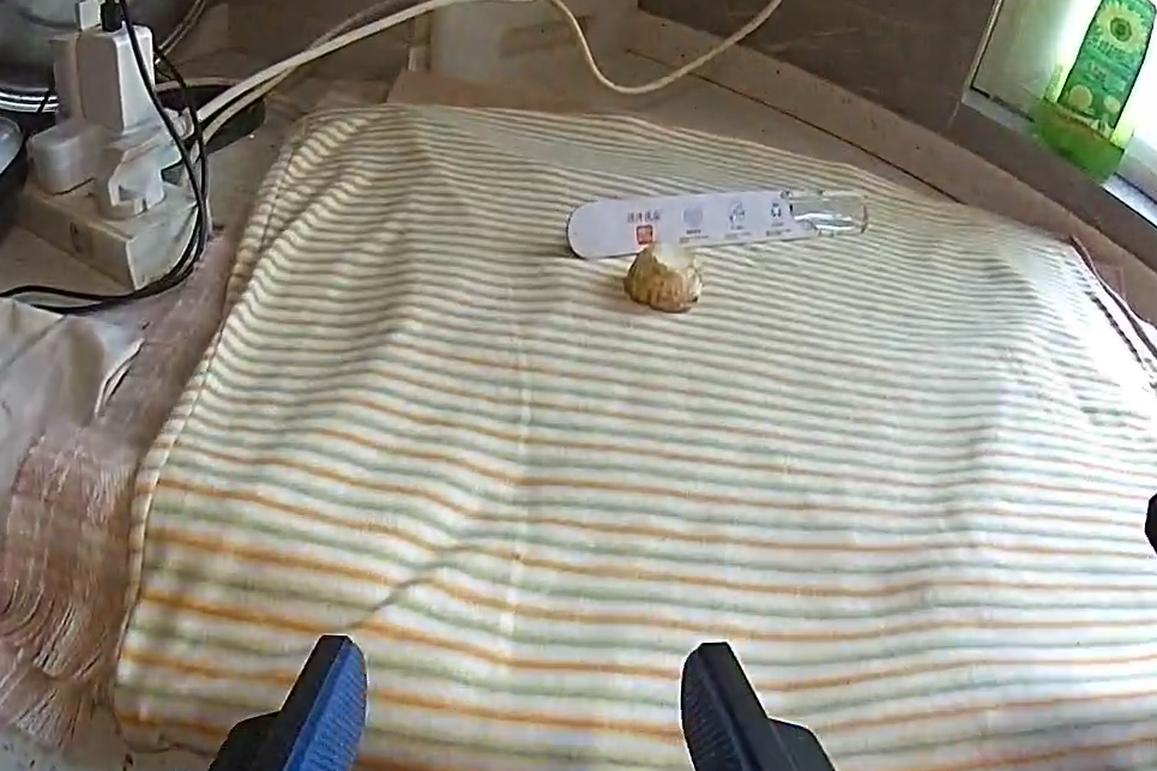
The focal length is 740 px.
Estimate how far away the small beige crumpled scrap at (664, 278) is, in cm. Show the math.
True span: about 3.5 cm
Edges: (627, 271), (702, 286)
Span in the image = sqrt((702 - 627)^2 + (286 - 271)^2) = 76 px
Depth = focal length * true span / span in the image = 740 * 3.5 / 76 = 34.1 cm
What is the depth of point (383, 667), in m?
0.198
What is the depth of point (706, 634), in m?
0.225
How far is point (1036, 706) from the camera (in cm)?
20.3
